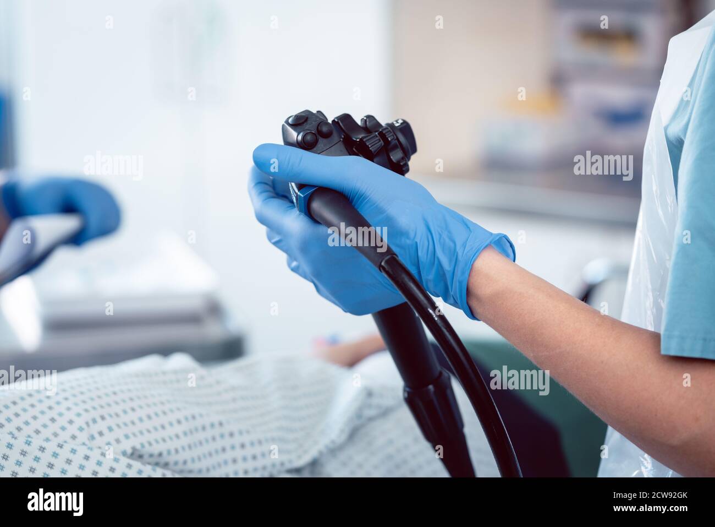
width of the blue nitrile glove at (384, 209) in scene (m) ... 0.10
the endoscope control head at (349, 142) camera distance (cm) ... 71
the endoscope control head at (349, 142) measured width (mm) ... 73
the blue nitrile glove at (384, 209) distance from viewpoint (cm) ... 69
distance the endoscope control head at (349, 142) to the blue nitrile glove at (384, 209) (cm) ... 6
